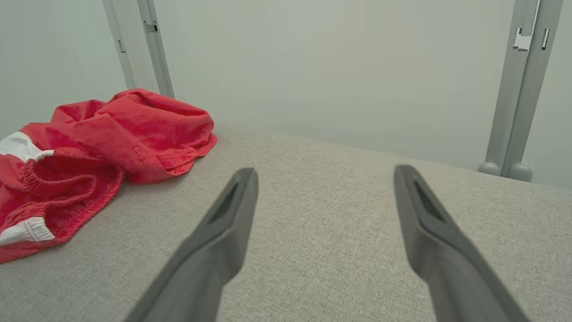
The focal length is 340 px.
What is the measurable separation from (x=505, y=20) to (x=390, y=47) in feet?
0.66

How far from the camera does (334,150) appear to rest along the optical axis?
1.575 feet

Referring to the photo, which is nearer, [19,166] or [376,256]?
[376,256]

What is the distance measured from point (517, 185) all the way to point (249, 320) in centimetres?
33.2

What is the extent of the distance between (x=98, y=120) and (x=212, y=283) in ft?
1.18

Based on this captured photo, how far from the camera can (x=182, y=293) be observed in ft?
0.23

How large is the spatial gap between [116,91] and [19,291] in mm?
776

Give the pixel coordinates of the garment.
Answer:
[77,167]

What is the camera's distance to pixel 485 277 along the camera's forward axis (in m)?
0.07

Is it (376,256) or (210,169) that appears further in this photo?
(210,169)

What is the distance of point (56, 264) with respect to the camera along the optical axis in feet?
1.06

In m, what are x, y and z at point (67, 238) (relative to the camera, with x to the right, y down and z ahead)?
(-0.209, 0.074, 0.346)

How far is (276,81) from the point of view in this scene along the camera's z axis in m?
0.84

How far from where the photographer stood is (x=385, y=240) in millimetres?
296

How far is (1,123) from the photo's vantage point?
78.1 centimetres

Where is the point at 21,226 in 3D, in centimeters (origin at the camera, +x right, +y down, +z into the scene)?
(-23.7, 5.9, 32.4)

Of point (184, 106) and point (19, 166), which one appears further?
point (184, 106)

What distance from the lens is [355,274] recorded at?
266 mm
